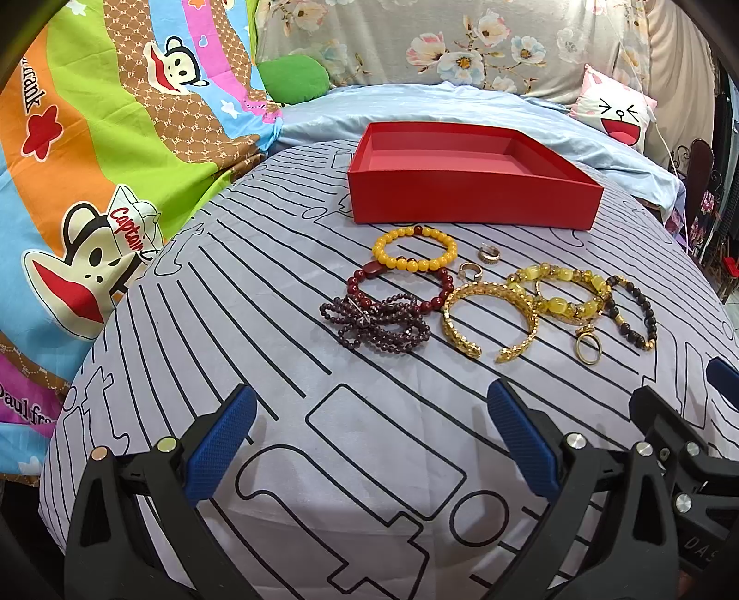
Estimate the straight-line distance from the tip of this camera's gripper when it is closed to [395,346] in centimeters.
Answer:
2.7

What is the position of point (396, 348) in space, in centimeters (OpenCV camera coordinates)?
(1.5, 2.6, 15.1)

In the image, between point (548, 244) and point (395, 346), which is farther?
point (548, 244)

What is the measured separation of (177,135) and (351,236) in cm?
42.5

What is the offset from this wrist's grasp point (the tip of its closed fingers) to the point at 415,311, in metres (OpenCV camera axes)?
(0.027, -0.028, 0.033)

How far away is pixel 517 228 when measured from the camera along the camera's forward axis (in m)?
0.227

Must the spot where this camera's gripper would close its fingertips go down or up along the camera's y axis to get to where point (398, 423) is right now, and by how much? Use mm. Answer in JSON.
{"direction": "down", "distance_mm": 22}

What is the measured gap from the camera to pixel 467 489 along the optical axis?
0.312 ft

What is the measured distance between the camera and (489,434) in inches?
4.41

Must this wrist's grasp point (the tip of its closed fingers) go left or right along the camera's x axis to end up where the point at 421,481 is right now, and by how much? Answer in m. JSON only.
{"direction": "right", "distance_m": 0.022}

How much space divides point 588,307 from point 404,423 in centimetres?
14.4

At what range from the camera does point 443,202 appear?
0.220 metres

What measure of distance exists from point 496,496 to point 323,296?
0.506ft

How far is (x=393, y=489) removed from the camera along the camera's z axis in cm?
10.0

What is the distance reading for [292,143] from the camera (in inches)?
21.49

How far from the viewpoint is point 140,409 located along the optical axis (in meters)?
0.126

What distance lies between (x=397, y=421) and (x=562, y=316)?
12.5 centimetres

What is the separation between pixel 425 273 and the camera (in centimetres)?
19.5

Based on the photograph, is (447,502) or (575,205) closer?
(447,502)

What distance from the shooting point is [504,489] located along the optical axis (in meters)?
0.092

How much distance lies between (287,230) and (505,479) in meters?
0.254

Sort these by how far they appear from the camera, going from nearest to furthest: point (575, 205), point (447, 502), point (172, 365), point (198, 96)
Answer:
1. point (447, 502)
2. point (172, 365)
3. point (575, 205)
4. point (198, 96)

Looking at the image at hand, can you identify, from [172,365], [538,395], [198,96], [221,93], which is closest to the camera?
[538,395]

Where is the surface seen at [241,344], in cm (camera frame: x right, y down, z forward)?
(-7.9, 2.7, 16.2)

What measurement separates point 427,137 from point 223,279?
364mm

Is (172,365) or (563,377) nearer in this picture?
(563,377)

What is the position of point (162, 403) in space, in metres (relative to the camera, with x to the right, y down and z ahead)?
(-0.126, 0.063, 0.131)
